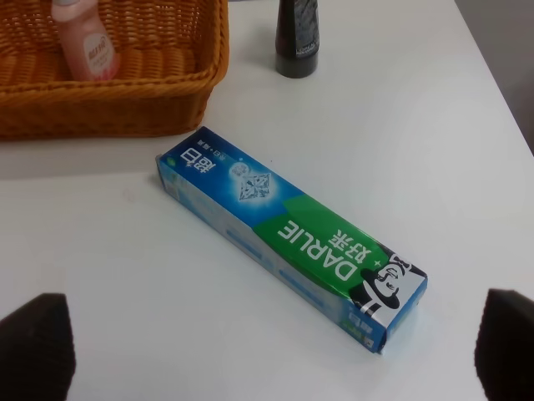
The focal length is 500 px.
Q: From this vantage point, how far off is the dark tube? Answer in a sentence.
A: Measured from the camera, the dark tube is 51.5 cm away.
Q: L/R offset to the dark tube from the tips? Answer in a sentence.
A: The lateral shift required before the jaws line up with the dark tube is 3.0 cm to the right.
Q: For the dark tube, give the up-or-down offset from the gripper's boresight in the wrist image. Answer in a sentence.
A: In the gripper's own frame, the dark tube's up/down displacement from the approach line is 3.3 cm up.
